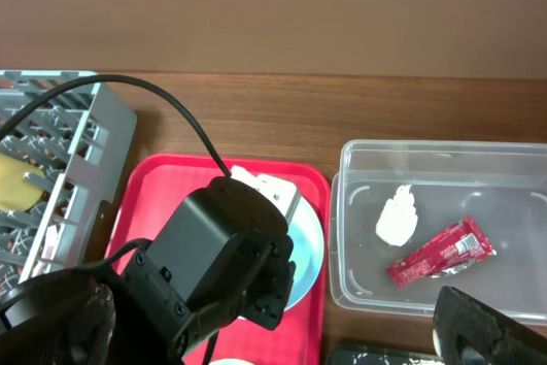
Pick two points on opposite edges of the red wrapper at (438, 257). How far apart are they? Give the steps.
Actual size ≈ 13.1 cm
Edges: (394, 281), (483, 234)
Size in pixels = √((483 − 394)² + (281 − 234)²) = 101 px
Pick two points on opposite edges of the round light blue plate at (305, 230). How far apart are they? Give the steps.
Actual size ≈ 12.2 cm
Edges: (304, 296), (307, 202)
Size in pixels = √((307 − 304)² + (296 − 202)²) = 94 px
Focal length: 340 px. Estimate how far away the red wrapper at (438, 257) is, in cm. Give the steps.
Distance = focal length × actual size / size in pixels = 340 × 13.1 / 101 = 44.1 cm
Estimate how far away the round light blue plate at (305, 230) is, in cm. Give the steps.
Distance = focal length × actual size / size in pixels = 340 × 12.2 / 94 = 44.1 cm
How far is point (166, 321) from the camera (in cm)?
18.0
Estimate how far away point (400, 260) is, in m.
0.429
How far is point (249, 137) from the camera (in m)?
0.531
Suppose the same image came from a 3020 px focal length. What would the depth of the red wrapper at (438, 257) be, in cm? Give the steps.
Distance = focal length × actual size / size in pixels = 3020 × 13.1 / 101 = 391.7 cm
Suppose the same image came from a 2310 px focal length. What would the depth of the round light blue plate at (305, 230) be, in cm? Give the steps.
Distance = focal length × actual size / size in pixels = 2310 × 12.2 / 94 = 299.8 cm
